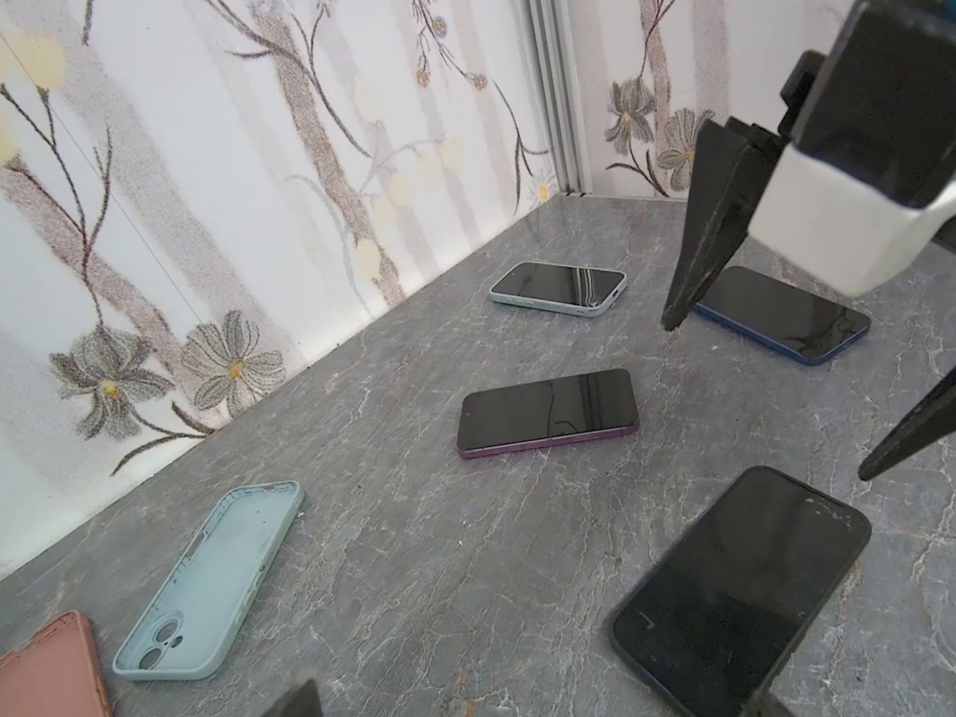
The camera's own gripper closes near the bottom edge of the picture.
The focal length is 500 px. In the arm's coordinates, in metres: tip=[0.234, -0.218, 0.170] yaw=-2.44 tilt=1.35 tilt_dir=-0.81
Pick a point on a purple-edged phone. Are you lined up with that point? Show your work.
Purple-edged phone: at (548, 411)
Spot straight below the gripper: below the image
Gap right in the image: about -0.016 m
Gap up in the image: about 0.280 m
Image right, in the arm's axes = (cos(yaw), sin(yaw)) = (cos(-2.44), sin(-2.44)) = (-0.764, -0.645)
Image up, in the arm's axes = (-sin(yaw), cos(yaw)) = (0.645, -0.764)
Move = gap right * image right + gap up * image up = -0.016 * (-0.764, -0.645) + 0.280 * (0.645, -0.764) = (0.193, -0.204) m
Goal = tip + move = (0.234, -0.218) + (0.193, -0.204) = (0.427, -0.422) m
Distance to move = sqrt(0.193^2 + (-0.204)^2) = 0.281 m
Lined up (within 0.02 m)? 0.281 >= 0.02, so no
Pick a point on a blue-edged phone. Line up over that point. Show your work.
Blue-edged phone: at (783, 314)
Spot straight below the gripper: below the image
Gap right in the image: about 0.192 m
Gap up in the image: about 0.345 m
Image right, in the arm's axes = (cos(yaw), sin(yaw)) = (cos(-2.44), sin(-2.44)) = (-0.764, -0.645)
Image up, in the arm's axes = (-sin(yaw), cos(yaw)) = (0.645, -0.764)
Move = gap right * image right + gap up * image up = 0.192 * (-0.764, -0.645) + 0.345 * (0.645, -0.764) = (0.076, -0.387) m
Goal = tip + move = (0.234, -0.218) + (0.076, -0.387) = (0.310, -0.605) m
Distance to move = sqrt(0.076^2 + (-0.387)^2) = 0.394 m
Already lined up (within 0.02 m)? 0.394 >= 0.02, so no
